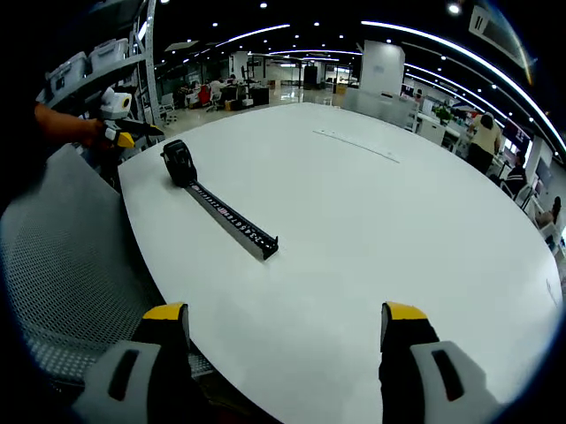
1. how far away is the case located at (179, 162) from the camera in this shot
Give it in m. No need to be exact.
0.30m
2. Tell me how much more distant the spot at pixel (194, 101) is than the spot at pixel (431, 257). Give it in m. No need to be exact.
4.01m
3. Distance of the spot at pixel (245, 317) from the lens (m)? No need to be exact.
0.17m
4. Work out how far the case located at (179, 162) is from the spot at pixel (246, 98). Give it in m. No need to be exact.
4.97m
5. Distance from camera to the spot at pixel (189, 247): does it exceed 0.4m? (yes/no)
No
